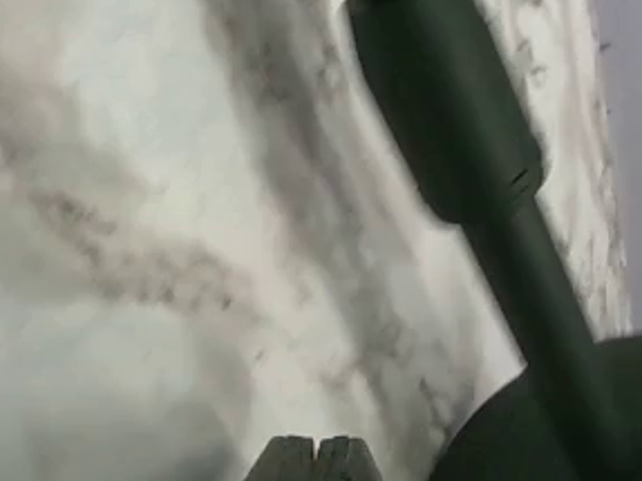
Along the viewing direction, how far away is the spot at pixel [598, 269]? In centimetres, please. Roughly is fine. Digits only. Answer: 44
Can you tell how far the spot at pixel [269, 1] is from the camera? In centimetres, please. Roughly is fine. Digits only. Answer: 17
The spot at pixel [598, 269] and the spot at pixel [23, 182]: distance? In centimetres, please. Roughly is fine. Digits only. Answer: 37
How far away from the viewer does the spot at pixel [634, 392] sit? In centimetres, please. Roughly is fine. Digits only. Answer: 22
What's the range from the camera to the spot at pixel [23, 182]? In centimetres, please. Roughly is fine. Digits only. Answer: 12
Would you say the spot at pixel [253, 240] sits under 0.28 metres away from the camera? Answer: Yes
